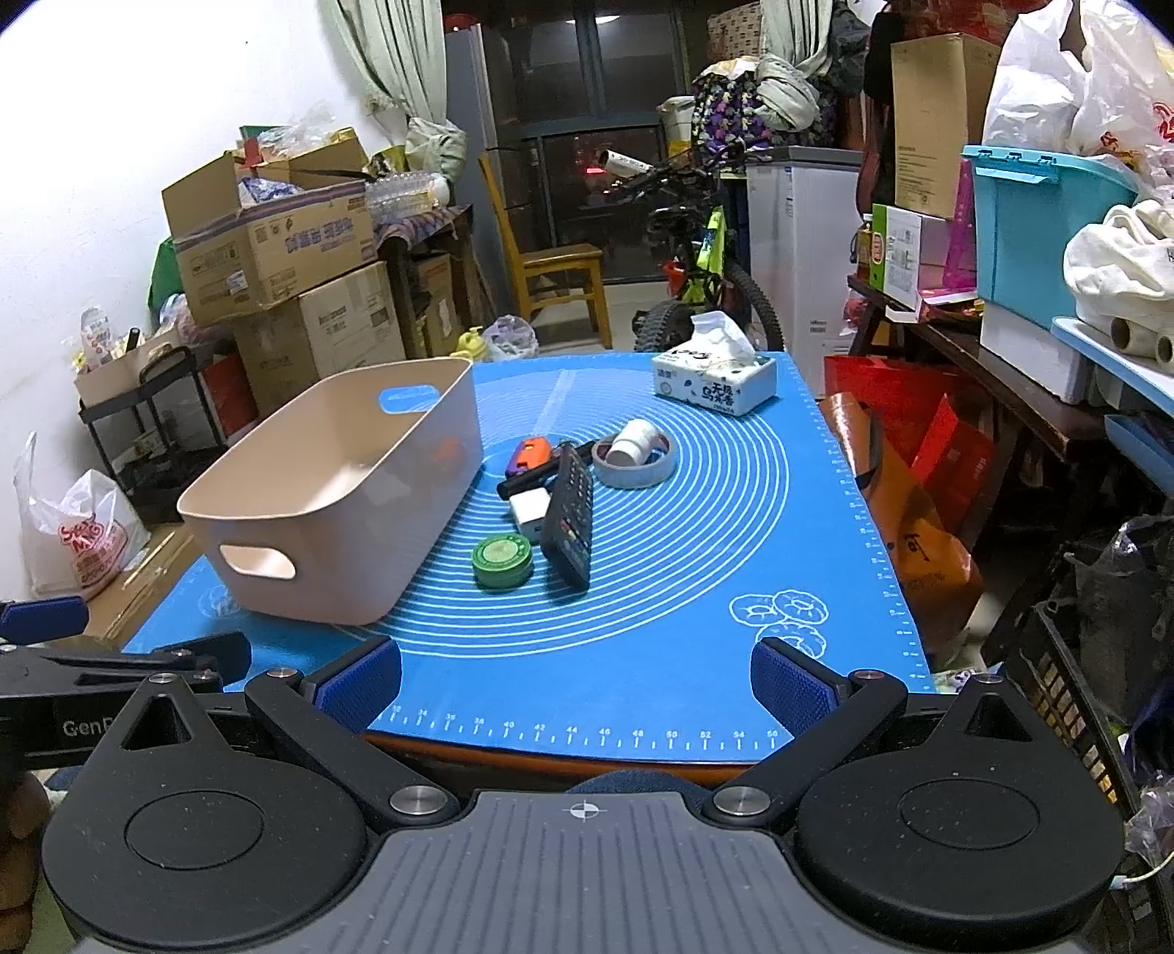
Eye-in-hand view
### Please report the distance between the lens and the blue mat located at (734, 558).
about 41.8 centimetres

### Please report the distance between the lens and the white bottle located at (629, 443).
about 52.6 centimetres

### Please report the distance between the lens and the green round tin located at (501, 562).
about 42.1 centimetres

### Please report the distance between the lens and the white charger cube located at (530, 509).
about 47.0 centimetres

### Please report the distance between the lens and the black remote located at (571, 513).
about 43.8 centimetres

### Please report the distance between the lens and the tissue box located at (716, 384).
about 61.3 centimetres

